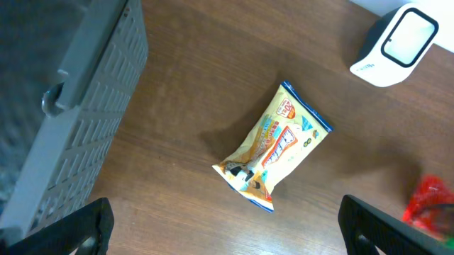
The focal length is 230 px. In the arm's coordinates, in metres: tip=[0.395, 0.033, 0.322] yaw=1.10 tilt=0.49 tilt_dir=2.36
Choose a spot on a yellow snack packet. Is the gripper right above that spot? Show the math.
Yellow snack packet: pixel (291, 129)
Going straight down, the gripper lands at: (198, 148)
Error right in the image ≈ 0.163 m
Error up in the image ≈ 0.035 m
Image right, in the arm's axes = (cos(yaw), sin(yaw)) = (cos(1.10), sin(1.10)) = (0.454, 0.891)
Image up, in the arm's axes = (-sin(yaw), cos(yaw)) = (-0.891, 0.454)
Move = error right · image right + error up · image up = 0.163 · (0.454, 0.891) + 0.035 · (-0.891, 0.454) = (0.043, 0.161) m
New position = tip + move = (0.395, 0.033) + (0.043, 0.161) = (0.438, 0.194) m
Distance to move = √(0.043² + 0.161²) = 0.167 m
Lined up (within 0.02 m)? 0.167 ≥ 0.02, so no
